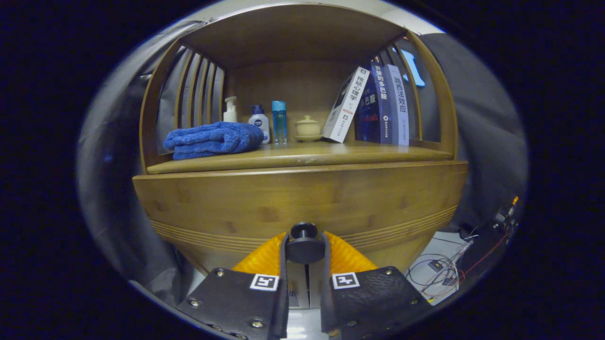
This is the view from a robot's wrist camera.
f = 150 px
closest between the bamboo-coloured wooden cabinet near column 302, row 198 and pixel column 277, row 90:
the bamboo-coloured wooden cabinet near column 302, row 198
closest between the round black knob near column 304, row 243 and the white pump bottle near column 230, row 110:
the round black knob
closest between pixel column 244, row 148 and the counter near column 302, row 153:
the counter near column 302, row 153
closest between the blue cap near column 257, row 109 and the folded blue towel near column 212, row 140:
the folded blue towel
